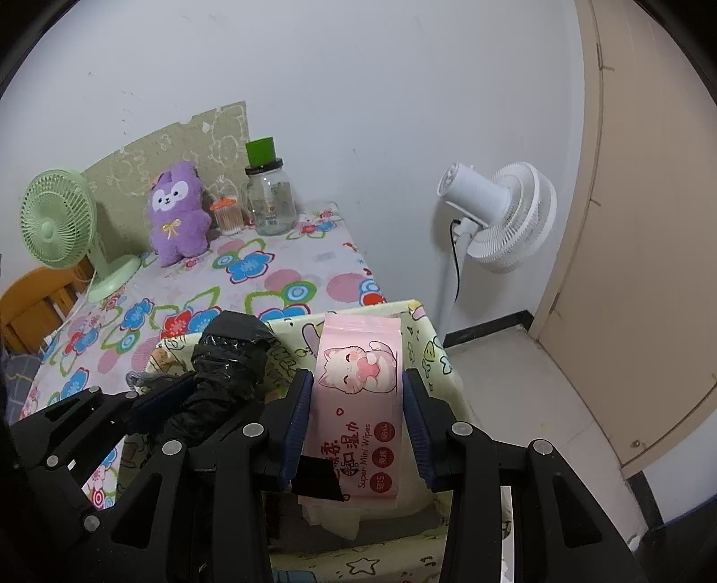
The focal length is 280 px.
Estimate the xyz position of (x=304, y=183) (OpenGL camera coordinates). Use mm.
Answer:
(-119, 286, -583)

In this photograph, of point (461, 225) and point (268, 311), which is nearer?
point (268, 311)

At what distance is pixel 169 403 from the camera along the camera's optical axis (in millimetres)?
114

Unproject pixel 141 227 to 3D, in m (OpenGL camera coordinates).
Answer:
(-0.540, 0.200, -0.517)

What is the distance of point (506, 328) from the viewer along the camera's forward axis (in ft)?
3.943

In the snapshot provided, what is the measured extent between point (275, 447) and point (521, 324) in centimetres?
140.1

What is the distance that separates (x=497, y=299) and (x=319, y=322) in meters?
1.036

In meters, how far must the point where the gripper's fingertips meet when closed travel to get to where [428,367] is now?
0.047

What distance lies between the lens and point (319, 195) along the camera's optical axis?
61.1 cm

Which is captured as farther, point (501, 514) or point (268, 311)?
point (268, 311)

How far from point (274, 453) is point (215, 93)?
0.649 m

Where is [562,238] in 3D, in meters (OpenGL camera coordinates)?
(0.806, 0.270, -0.833)

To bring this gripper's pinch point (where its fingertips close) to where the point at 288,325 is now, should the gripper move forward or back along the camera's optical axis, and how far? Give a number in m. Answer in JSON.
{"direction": "forward", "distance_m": 0.044}

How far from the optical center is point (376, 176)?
61.3cm

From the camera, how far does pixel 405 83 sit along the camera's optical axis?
1.543ft

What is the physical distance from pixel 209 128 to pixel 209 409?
599 millimetres

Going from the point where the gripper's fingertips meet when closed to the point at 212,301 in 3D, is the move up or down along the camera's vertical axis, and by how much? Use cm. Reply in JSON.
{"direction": "up", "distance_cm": 4.5}

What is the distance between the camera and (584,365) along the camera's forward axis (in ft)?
2.716

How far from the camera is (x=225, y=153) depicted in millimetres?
489

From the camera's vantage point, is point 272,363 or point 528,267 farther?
point 528,267

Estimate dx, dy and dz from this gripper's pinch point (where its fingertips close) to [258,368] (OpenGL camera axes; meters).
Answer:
(-0.051, 0.005, -0.005)

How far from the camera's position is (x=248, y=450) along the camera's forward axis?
0.068 metres

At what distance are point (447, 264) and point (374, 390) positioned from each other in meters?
0.796

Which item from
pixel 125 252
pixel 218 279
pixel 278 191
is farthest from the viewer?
pixel 125 252

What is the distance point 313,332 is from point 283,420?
9.7 cm

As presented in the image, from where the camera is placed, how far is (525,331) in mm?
1184

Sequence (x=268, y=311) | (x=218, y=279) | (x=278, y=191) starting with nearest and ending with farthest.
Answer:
(x=268, y=311) → (x=218, y=279) → (x=278, y=191)
